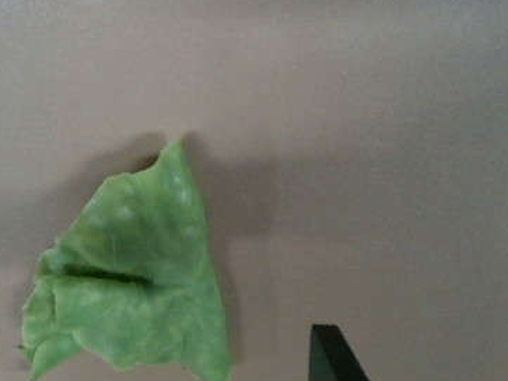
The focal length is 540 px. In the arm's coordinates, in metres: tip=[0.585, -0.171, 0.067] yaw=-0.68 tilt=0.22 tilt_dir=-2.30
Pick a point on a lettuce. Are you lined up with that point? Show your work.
Lettuce: pixel (130, 286)
Spot straight below the gripper: (160, 256)
Gap right in the image ~ -0.013 m
Gap up in the image ~ -0.016 m
Image right, in the arm's axes = (cos(yaw), sin(yaw)) = (cos(-0.68), sin(-0.68)) = (0.778, -0.629)
Image up, in the arm's axes = (-sin(yaw), cos(yaw)) = (0.629, 0.778)
Move = gap right * image right + gap up * image up = -0.013 * (0.778, -0.629) + (-0.016) * (0.629, 0.778) = (-0.020, -0.004) m
New position = tip + move = (0.585, -0.171) + (-0.020, -0.004) = (0.565, -0.175) m
Length of the move = sqrt((-0.020)**2 + (-0.004)**2) = 0.02040 m
Lined up (within 0.02 m)? 0.02040 >= 0.02, so no
